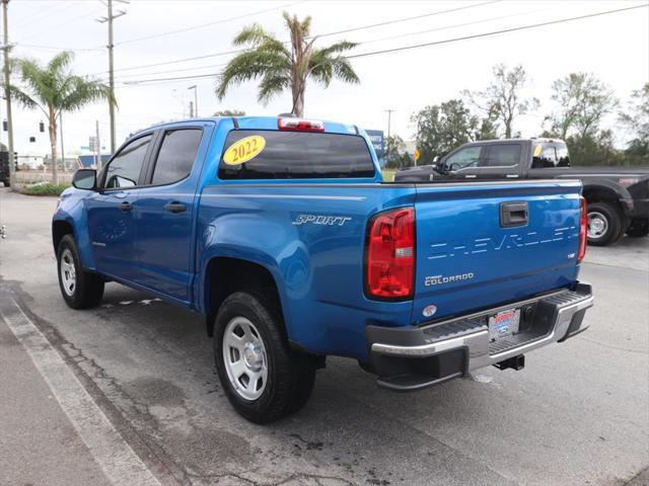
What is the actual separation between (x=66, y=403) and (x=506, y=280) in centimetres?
286

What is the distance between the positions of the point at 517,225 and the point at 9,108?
2810 cm

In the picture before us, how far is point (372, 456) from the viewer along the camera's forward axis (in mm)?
2980

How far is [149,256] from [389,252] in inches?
94.2

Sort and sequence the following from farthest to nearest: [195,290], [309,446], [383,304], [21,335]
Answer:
[21,335] → [195,290] → [309,446] → [383,304]

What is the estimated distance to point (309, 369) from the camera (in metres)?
3.11

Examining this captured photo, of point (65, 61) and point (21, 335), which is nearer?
point (21, 335)

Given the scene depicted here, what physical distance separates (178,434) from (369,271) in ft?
5.15

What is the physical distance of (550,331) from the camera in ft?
10.4

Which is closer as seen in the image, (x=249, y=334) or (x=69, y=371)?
(x=249, y=334)

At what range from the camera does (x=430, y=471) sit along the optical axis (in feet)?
9.28

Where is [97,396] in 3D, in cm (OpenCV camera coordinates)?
(-152, 103, 362)

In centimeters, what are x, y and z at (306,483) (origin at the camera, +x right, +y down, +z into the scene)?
(-9, 121, 271)

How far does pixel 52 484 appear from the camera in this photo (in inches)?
105

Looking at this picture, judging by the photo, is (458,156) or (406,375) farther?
(458,156)

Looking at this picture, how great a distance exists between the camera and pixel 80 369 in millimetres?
4102

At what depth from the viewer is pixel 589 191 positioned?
409 inches

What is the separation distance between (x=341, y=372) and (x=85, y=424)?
5.99 feet

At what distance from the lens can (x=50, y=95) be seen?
23062 mm

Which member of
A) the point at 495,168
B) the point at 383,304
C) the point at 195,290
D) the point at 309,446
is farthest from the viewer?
the point at 495,168

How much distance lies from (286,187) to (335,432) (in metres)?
1.49

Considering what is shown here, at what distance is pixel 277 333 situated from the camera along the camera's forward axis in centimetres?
302

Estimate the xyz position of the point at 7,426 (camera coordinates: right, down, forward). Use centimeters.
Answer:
(-188, 109, 321)
